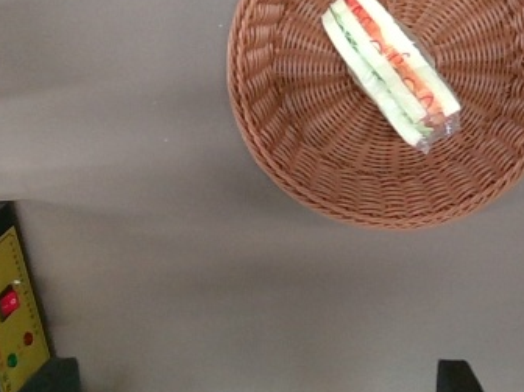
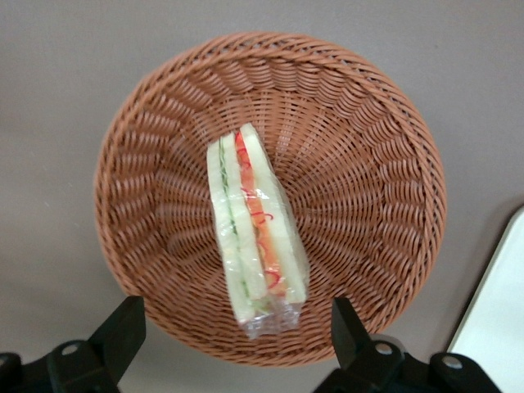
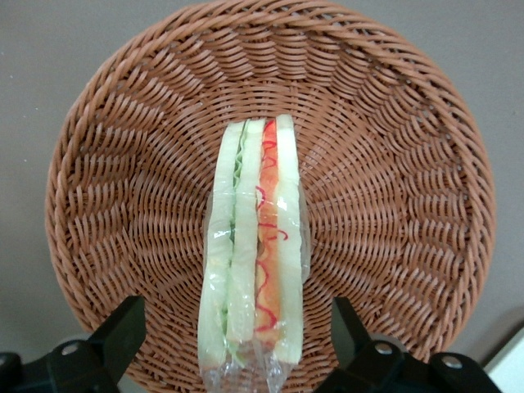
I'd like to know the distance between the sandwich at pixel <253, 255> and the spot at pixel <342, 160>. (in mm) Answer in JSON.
{"answer_mm": 110}

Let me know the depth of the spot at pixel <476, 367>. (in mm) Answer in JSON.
{"answer_mm": 95}

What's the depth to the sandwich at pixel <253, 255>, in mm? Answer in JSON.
{"answer_mm": 161}

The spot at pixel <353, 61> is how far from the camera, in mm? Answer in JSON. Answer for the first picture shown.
{"answer_mm": 486}

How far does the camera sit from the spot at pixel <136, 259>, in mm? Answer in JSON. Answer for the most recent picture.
{"answer_mm": 260}

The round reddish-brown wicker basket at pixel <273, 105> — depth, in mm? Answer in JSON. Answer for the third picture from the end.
{"answer_mm": 555}

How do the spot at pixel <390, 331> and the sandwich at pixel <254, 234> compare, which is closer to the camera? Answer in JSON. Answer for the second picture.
{"answer": "sandwich at pixel <254, 234>"}

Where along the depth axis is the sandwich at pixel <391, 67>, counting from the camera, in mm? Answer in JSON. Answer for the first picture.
{"answer_mm": 464}

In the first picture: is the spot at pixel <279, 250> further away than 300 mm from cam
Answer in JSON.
{"answer": true}

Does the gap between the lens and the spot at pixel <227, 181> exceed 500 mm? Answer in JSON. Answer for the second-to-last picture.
{"answer": false}

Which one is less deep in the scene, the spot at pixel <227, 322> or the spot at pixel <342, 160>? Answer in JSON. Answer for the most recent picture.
{"answer": "spot at pixel <227, 322>"}

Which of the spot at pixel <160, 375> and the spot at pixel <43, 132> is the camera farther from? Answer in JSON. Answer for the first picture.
{"answer": "spot at pixel <160, 375>"}

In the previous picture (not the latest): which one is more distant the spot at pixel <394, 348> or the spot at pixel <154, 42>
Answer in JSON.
{"answer": "spot at pixel <154, 42>"}

